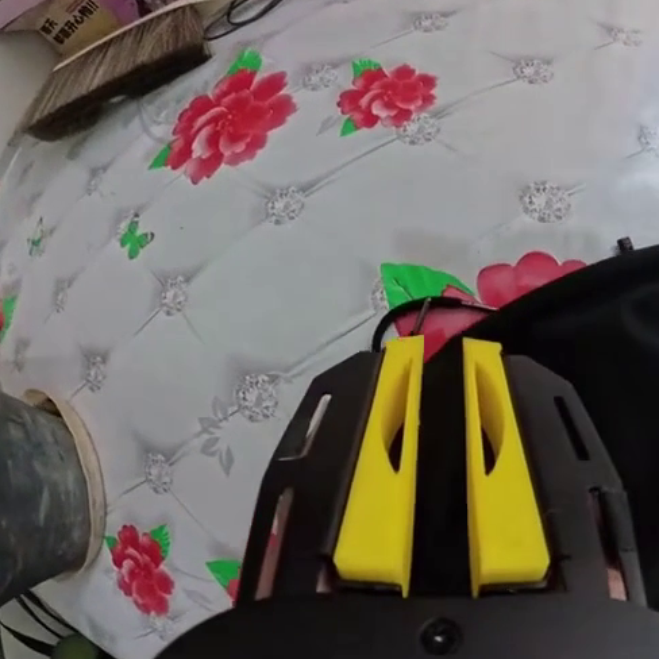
1. How far away from the viewer does point <297, 245> sit? Answer in a sentence.
That's 310 mm.
2. Estimate the camera's range to point <173, 97>. Tell me briefly.
Depth: 437 mm.
3. Please report the distance between the lens and point <469, 85>. Tell me briefly.
Close to 290 mm.
4. Could you check which is nearer to the camera, point <511, 577> or point <313, 208>? Answer in a sentence.
Point <511, 577> is nearer.
5. How far is point <532, 624> from where the picture was taken? Tell me briefly.
40 mm, roughly.
6. Is point <450, 103> less than 230 mm from the camera?
No.
7. Now find how far point <173, 97> is from point <313, 208>. Tell me briefly.
307 mm
8. Please give distance of point <469, 85> from point <532, 624>. Tell me briefly.
Roughly 378 mm in a straight line.
